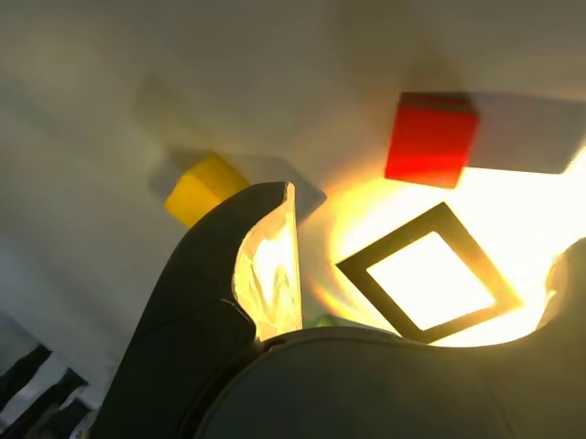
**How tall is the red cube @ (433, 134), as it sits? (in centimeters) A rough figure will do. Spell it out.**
four centimetres

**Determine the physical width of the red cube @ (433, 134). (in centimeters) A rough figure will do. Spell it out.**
four centimetres

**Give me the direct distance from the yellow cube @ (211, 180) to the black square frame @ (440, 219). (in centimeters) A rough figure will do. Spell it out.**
sixteen centimetres

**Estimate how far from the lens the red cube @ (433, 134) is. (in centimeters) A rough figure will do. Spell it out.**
nineteen centimetres

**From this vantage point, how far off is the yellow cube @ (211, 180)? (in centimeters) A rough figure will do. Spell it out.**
twenty-five centimetres

